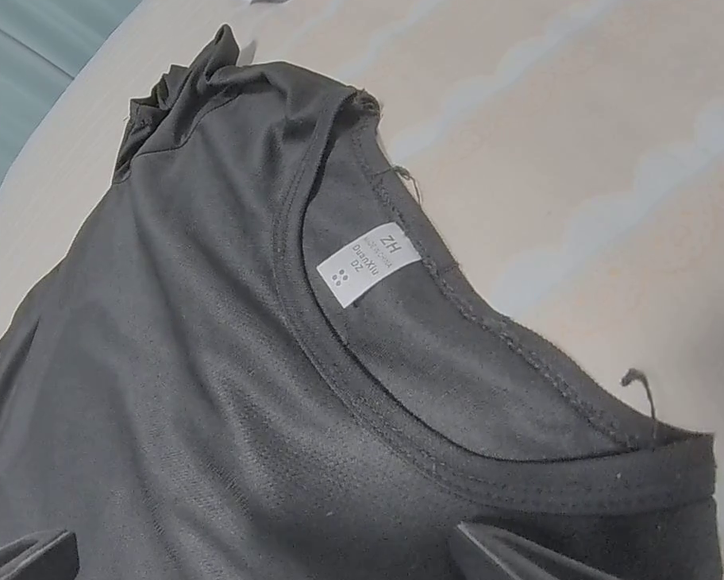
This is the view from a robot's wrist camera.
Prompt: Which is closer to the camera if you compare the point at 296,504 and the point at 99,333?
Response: The closer one is the point at 296,504.

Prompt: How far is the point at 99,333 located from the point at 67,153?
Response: I'd say 0.462 metres.

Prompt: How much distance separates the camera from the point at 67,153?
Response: The point at 67,153 sits about 0.504 metres away.

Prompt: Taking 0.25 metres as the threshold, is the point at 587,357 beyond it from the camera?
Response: No

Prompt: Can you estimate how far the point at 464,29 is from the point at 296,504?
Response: My estimate is 0.208 metres.

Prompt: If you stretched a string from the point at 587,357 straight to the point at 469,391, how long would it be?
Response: The distance is about 0.033 metres.

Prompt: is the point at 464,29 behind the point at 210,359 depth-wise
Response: Yes

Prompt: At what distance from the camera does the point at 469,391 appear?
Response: Depth: 0.115 metres.

